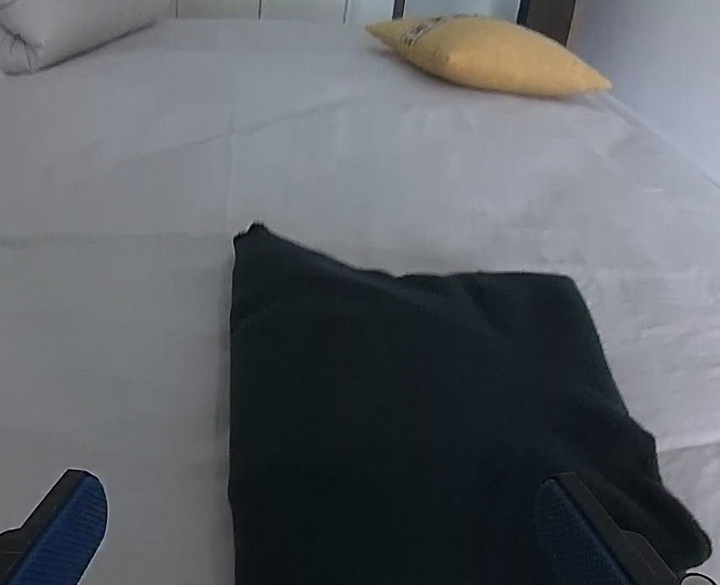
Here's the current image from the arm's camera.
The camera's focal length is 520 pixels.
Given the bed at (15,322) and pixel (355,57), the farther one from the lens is pixel (355,57).
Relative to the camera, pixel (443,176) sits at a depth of 62.7 centimeters.
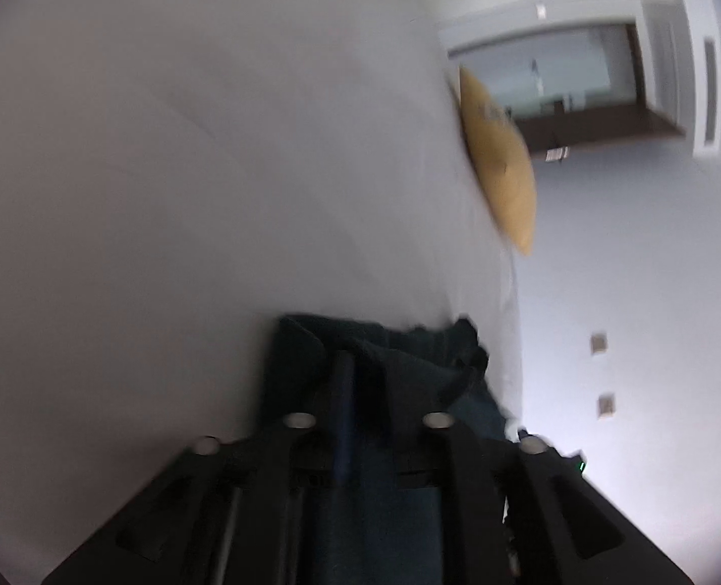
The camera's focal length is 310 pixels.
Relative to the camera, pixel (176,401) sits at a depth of 9.1 centimeters.
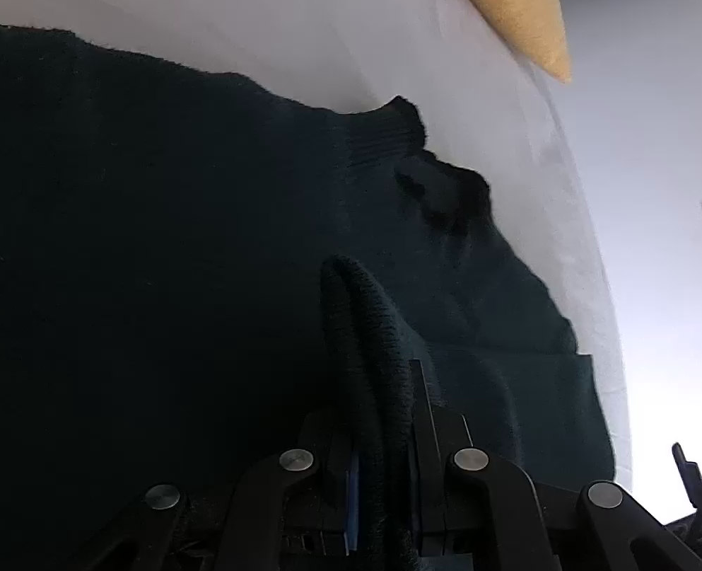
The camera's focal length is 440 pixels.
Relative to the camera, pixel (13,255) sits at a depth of 11.2 centimeters.
